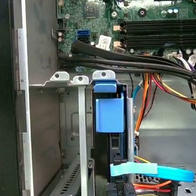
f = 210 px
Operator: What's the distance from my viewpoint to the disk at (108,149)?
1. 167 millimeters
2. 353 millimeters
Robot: 1. 167 millimeters
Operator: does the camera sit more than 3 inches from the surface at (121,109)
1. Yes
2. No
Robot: 1. Yes
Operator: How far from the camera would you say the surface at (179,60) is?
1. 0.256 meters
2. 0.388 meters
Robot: 1. 0.256 meters
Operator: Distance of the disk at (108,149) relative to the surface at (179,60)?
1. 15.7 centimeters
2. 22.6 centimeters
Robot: 1. 15.7 centimeters
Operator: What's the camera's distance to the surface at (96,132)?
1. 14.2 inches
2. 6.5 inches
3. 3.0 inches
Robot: 2. 6.5 inches
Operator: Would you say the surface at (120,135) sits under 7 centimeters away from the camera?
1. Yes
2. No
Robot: 2. No
